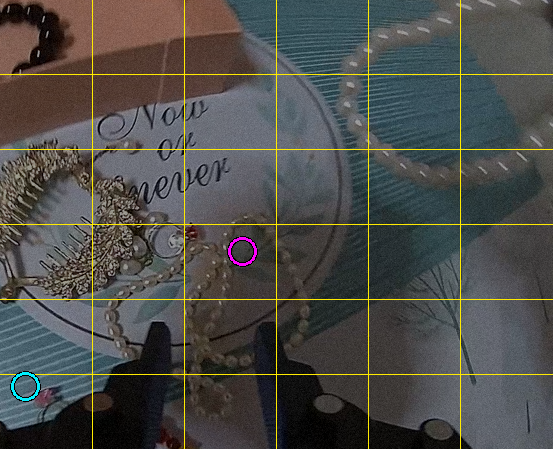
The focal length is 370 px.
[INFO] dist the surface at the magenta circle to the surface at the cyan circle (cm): 12
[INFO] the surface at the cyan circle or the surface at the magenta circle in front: surface at the cyan circle
